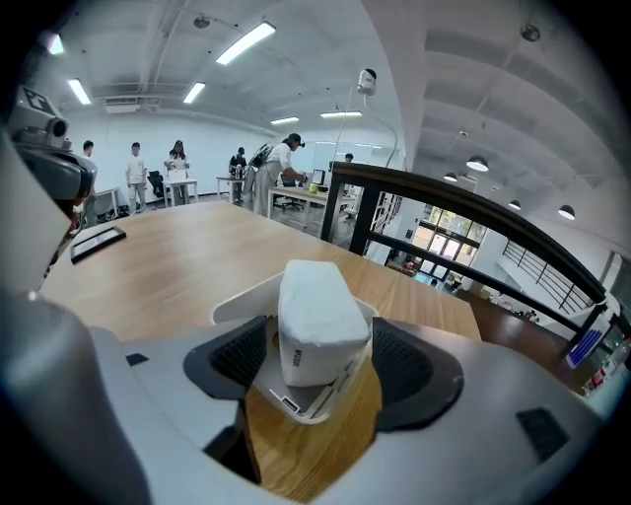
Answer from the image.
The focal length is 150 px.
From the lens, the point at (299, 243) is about 0.435 m away.
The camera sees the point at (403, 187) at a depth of 0.419 m.
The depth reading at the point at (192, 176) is 3.797 m.
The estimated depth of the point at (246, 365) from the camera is 0.060 m.
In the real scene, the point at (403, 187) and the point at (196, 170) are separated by 5.992 m, point to point.
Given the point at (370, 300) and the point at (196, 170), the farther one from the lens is the point at (196, 170).
